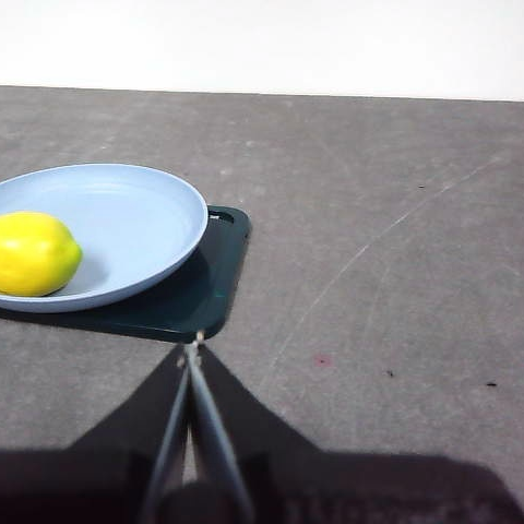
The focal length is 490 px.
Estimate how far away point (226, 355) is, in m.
0.294
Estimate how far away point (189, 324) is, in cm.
30.6
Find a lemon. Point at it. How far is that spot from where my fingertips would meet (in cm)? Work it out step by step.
Where the fingertips would meet: pixel (193, 378), depth ≈ 12.3 cm
Lemon: pixel (22, 253), depth ≈ 29.7 cm
Ahead = object depth − fingertip depth = 29.7 − 12.3 = 17.4 cm
Right of the fingertips ≈ -10.2 cm
Down from the fingertips ≈ -3.4 cm
Total distance = √(ahead² + right² + down²) = √(17.4² + (-10.2)² + (-3.4)²) = 20.5 cm
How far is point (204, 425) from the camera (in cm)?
10.2
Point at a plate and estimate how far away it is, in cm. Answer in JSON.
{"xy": [135, 218], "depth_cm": 40.5}
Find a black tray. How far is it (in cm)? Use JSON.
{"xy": [192, 300], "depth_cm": 32.6}
